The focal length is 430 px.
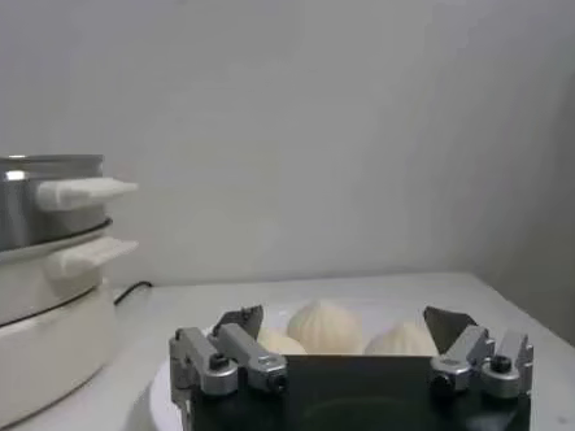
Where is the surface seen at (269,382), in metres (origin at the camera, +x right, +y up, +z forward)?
(-0.006, -0.056, 0.143)

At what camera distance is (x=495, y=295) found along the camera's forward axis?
23.81 inches

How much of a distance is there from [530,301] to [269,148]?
1.765 feet

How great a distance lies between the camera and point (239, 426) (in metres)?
0.128

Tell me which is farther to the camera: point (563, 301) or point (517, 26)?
point (563, 301)

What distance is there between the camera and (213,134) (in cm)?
68.4

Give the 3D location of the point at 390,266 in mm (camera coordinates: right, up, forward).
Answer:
(177, -88, 717)

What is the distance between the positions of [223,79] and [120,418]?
48.1cm

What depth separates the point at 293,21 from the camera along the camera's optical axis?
0.652m

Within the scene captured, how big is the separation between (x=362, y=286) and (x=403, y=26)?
0.414 metres

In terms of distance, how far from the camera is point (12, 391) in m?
0.364

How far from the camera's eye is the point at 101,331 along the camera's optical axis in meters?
0.446

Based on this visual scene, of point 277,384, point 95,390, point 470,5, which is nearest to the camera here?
point 277,384

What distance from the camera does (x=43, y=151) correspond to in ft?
2.309

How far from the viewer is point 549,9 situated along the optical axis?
0.641 metres

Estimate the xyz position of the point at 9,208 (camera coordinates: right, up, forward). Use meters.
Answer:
(-0.211, 0.005, 0.343)

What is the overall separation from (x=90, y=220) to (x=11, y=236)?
0.081m

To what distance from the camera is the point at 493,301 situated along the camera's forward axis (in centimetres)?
58.4

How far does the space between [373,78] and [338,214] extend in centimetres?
22.5

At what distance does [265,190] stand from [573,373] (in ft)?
1.580

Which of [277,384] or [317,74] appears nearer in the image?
[277,384]

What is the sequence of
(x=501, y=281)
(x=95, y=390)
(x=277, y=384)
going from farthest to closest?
(x=501, y=281) → (x=95, y=390) → (x=277, y=384)
